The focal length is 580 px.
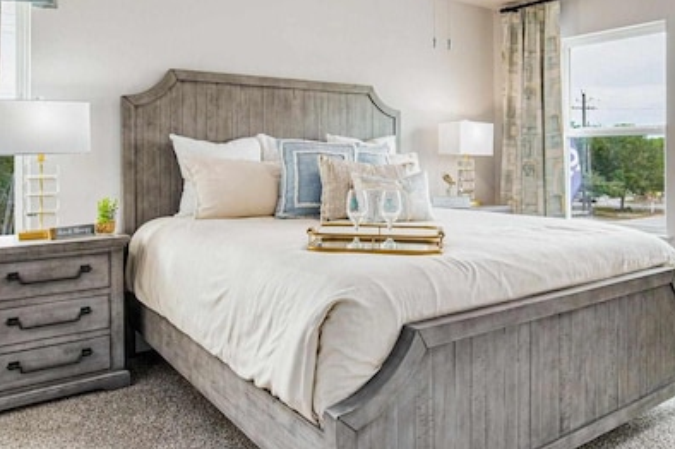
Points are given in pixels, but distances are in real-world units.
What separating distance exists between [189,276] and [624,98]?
3.57 metres

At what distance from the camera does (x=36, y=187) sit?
10.3ft

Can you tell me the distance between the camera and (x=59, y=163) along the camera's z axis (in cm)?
321

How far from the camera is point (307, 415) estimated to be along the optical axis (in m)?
1.63

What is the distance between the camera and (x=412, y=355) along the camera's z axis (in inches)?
63.9

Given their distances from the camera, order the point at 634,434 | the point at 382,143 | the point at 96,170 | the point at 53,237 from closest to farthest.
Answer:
1. the point at 634,434
2. the point at 53,237
3. the point at 96,170
4. the point at 382,143

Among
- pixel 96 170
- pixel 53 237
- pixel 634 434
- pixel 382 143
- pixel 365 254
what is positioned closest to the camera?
pixel 365 254

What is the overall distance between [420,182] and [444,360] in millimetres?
1556

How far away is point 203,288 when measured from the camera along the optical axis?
2.26 metres

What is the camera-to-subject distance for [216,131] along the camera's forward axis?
144 inches

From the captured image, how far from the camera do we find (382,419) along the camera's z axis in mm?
1594

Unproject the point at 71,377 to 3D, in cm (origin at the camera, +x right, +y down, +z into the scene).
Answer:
(-124, 71, 281)

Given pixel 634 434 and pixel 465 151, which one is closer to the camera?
pixel 634 434

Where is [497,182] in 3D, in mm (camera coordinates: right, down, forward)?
(1472, -392, 5229)

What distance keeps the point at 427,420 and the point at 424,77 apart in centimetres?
349

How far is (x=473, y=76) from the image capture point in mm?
4964

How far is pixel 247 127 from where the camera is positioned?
148 inches

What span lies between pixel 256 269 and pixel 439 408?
2.40ft

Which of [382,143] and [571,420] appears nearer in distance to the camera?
[571,420]

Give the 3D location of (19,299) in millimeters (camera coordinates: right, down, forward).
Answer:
(-1412, 323, 2651)

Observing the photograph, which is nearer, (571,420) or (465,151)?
(571,420)

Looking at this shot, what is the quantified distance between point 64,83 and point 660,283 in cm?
314

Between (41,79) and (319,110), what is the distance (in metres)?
1.74
